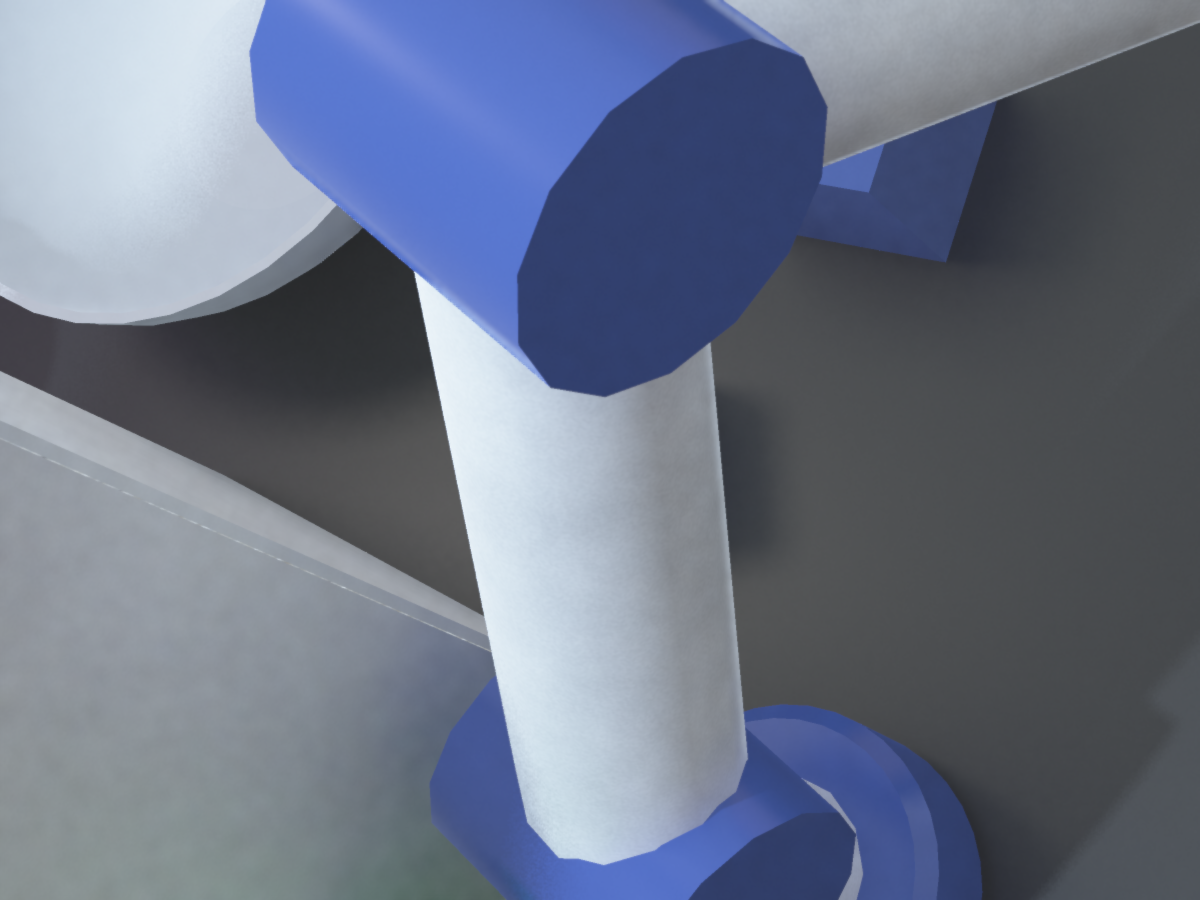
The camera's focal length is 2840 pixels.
### Estimate the distance between the camera and the spot at pixel column 466, row 588. Answer in centimeters. Reply in plain English.
Estimated at 74.5 cm.

### Estimate the distance between the camera and the spot at pixel column 592, row 569. Answer in centimeters. Reply in plain English.
Estimated at 48.5 cm.

### Estimate the distance between the camera and the spot at pixel column 11, row 189. Answer in centimeters. Reply in plain English.
Estimated at 81.4 cm.

### Estimate the distance between the camera and the spot at pixel column 479, row 266. Answer in centimeters. Reply in plain English.
Estimated at 40.7 cm.

### Estimate the distance between the camera and the spot at pixel column 76, row 270. Answer in centimeters. Reply in plain English.
Estimated at 79.8 cm.

### Estimate the distance between the camera and the spot at pixel column 60, row 121. Answer in centimeters. Reply in plain English.
Estimated at 83.2 cm.

### Can you estimate how far the spot at pixel column 479, row 266 is from the spot at pixel column 466, row 588, in centimeters? Reply in plain English.
It's about 34.4 cm.

### What's the distance from my viewpoint to the spot at pixel column 406, row 732, in centimeters? Reply in plain English.
61.8 cm, roughly.

